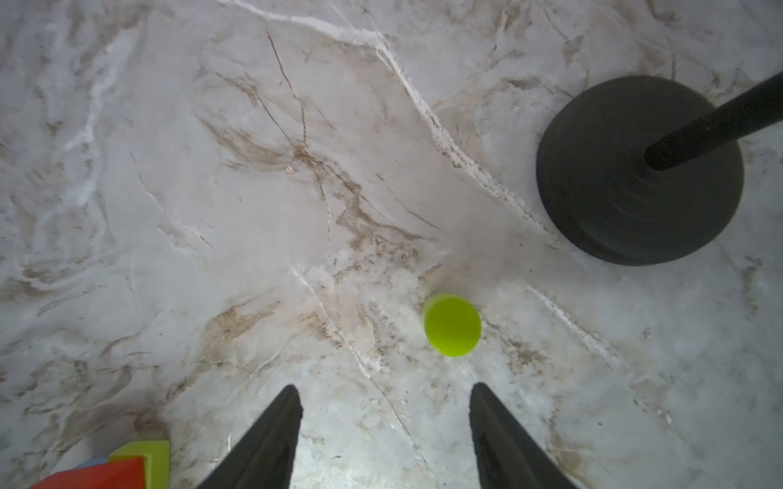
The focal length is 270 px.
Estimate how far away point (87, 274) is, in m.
0.206
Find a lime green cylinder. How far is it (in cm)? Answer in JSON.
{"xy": [452, 325], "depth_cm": 14.5}
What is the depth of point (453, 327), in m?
0.145
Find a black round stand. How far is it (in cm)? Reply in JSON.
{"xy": [636, 178], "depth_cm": 16.4}
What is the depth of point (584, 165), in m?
0.171
